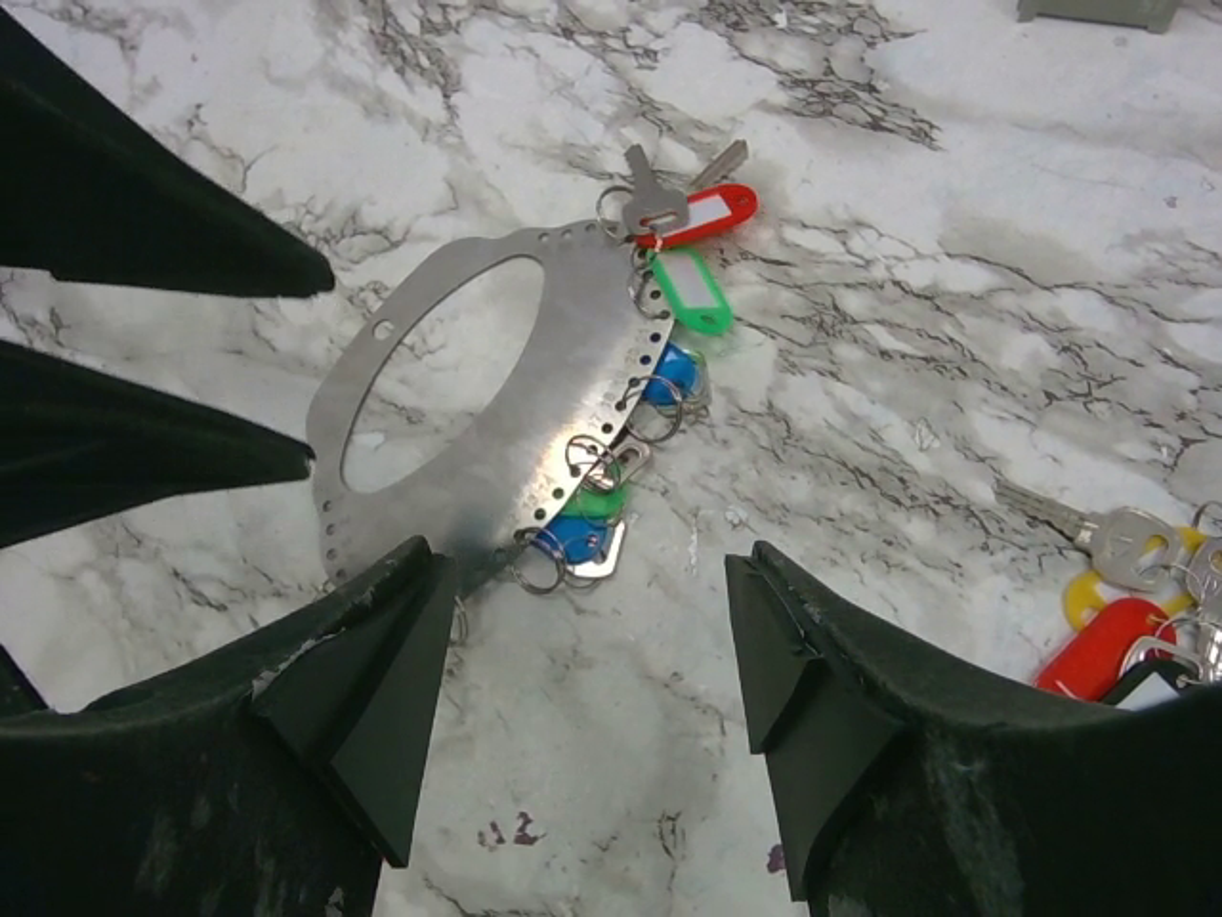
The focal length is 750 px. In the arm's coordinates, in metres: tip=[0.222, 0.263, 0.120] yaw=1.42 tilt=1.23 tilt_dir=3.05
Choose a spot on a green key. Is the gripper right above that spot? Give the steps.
Green key: at (684, 277)
Where the gripper would land: (655, 634)
Offset right in the image ≈ 0.016 m
Offset up in the image ≈ 0.128 m
Image right, in the arm's axes = (cos(yaw), sin(yaw)) = (cos(1.42), sin(1.42)) = (0.150, 0.989)
Image up, in the arm's axes = (-sin(yaw), cos(yaw)) = (-0.989, 0.150)
Move = offset right × image right + offset up × image up = 0.016 × (0.150, 0.989) + 0.128 × (-0.989, 0.150) = (-0.124, 0.035) m
Goal = tip + move = (0.222, 0.263) + (-0.124, 0.035) = (0.098, 0.298) m
Length of the move = √((-0.124)² + 0.035²) = 0.129 m
Lined up (within 0.02 m)? 0.129 ≥ 0.02, so no
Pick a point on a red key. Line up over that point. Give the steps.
Red key: at (1083, 669)
Where the gripper would land: (655, 634)
Offset right in the image ≈ 0.126 m
Offset up in the image ≈ -0.016 m
Image right, in the arm's axes = (cos(yaw), sin(yaw)) = (cos(1.42), sin(1.42)) = (0.150, 0.989)
Image up, in the arm's axes = (-sin(yaw), cos(yaw)) = (-0.989, 0.150)
Move = offset right × image right + offset up × image up = 0.126 × (0.150, 0.989) + (-0.016) × (-0.989, 0.150) = (0.035, 0.122) m
Goal = tip + move = (0.222, 0.263) + (0.035, 0.122) = (0.257, 0.385) m
Length of the move = √(0.035² + 0.122²) = 0.127 m
Lined up to begin with (within 0.02 m)? 0.127 ≥ 0.02, so no
